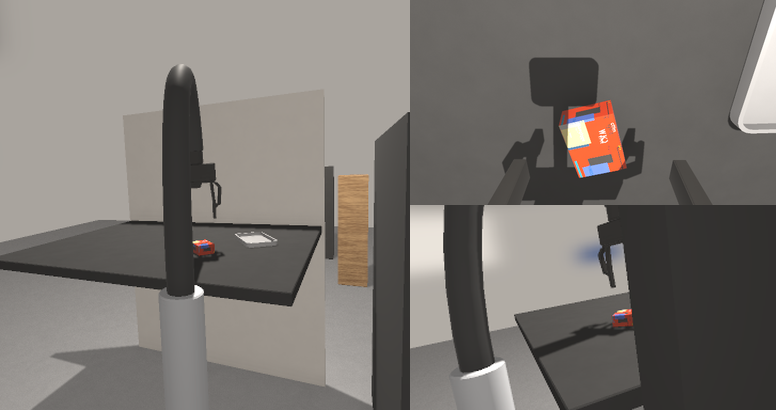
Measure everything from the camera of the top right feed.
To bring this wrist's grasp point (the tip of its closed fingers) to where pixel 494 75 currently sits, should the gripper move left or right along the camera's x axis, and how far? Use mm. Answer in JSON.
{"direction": "left", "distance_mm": 101}

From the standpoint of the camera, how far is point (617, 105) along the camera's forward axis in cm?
22.4

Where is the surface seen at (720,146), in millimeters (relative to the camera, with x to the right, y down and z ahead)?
(151, 53, 251)

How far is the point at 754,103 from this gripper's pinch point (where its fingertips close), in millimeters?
191

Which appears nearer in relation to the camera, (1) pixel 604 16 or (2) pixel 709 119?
(1) pixel 604 16

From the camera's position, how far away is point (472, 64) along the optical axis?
0.20 m

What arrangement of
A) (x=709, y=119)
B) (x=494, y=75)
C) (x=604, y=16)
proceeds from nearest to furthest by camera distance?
(x=604, y=16), (x=494, y=75), (x=709, y=119)

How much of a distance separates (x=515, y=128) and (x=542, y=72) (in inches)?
3.00

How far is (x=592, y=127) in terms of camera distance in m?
0.20

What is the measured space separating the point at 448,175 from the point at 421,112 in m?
0.09

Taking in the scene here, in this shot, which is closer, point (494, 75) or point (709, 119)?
point (494, 75)

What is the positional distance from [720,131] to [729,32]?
111 mm

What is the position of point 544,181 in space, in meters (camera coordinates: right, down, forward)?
(-0.062, 0.102, 0.273)

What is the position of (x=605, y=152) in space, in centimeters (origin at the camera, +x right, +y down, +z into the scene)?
(1.3, 5.1, 21.4)

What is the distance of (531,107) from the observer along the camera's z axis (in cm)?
22.4

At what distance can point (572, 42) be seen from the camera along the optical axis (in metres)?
0.19

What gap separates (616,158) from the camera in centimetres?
21.8

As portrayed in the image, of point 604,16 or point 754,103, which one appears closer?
point 604,16

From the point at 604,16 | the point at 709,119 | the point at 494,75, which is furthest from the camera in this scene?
the point at 709,119

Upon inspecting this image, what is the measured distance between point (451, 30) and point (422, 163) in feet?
0.57

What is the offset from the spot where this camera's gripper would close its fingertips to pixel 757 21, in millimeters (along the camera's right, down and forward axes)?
(142, -115, 53)

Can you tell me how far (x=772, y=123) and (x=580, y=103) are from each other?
21.2 cm

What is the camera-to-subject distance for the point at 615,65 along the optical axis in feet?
0.67

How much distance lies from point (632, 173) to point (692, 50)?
162mm

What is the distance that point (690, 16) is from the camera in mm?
185

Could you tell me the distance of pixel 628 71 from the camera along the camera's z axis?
0.680ft
